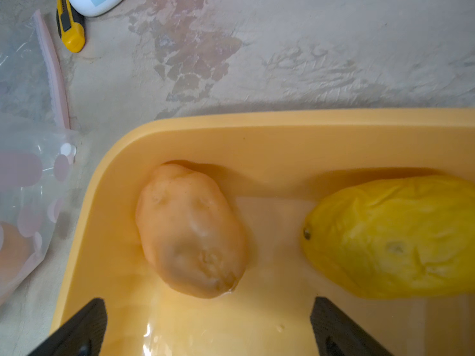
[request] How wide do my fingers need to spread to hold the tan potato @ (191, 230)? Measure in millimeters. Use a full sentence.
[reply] The real-world width of the tan potato @ (191, 230) is close to 63 mm.
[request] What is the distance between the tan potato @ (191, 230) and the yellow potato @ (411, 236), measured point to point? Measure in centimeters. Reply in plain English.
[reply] Straight-line distance, the tan potato @ (191, 230) to the yellow potato @ (411, 236): 10.8 cm.
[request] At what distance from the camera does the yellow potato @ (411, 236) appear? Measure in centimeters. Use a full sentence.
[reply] The yellow potato @ (411, 236) sits 9.7 cm from the camera.
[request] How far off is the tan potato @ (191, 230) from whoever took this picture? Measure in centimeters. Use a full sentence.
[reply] The tan potato @ (191, 230) appears at a camera distance of 13.3 cm.
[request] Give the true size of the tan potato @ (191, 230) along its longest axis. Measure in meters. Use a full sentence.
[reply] Measured end to end, the tan potato @ (191, 230) is approximately 0.091 m.
